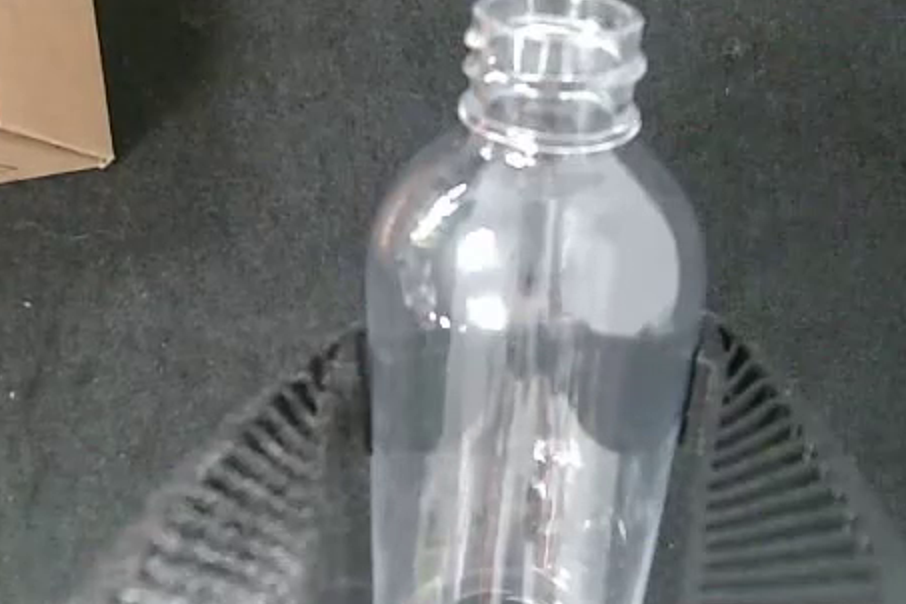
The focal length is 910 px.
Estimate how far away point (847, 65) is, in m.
0.217
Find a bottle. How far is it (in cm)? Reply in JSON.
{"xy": [537, 267], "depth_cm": 11.3}
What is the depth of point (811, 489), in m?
0.097
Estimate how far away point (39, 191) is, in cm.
22.4
